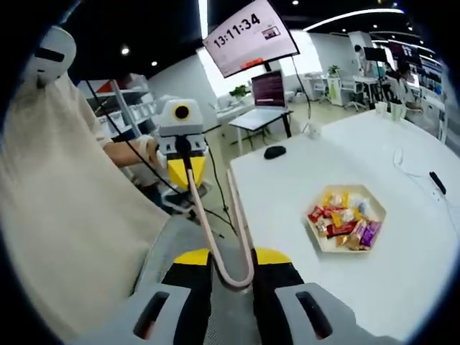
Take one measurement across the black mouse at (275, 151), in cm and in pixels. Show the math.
True span ~ 9.8 cm
Opposite edges: (263, 155), (285, 148)
Apparent span = sqrt((285 - 263)**2 + (155 - 148)**2) = 23 px
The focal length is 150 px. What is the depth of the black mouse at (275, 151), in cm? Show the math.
Depth = focal length * true span / apparent span = 150 * 9.8 / 23 = 63.9 cm
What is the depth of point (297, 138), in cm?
68.6
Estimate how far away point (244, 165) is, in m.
0.66
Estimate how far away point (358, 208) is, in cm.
26.9
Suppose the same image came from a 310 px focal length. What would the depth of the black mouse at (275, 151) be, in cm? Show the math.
Depth = focal length * true span / apparent span = 310 * 9.8 / 23 = 132.1 cm
